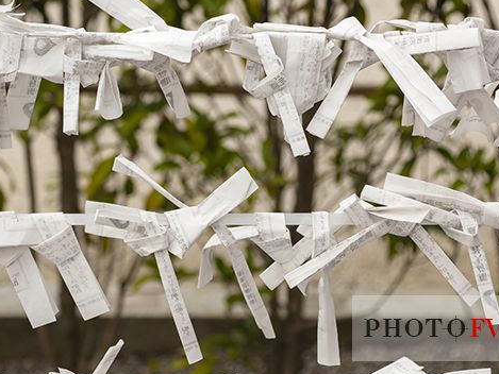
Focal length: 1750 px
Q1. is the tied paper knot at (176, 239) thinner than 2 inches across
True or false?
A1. false

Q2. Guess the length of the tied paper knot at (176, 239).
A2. 5.7 inches

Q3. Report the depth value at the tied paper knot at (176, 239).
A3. 42.6 inches

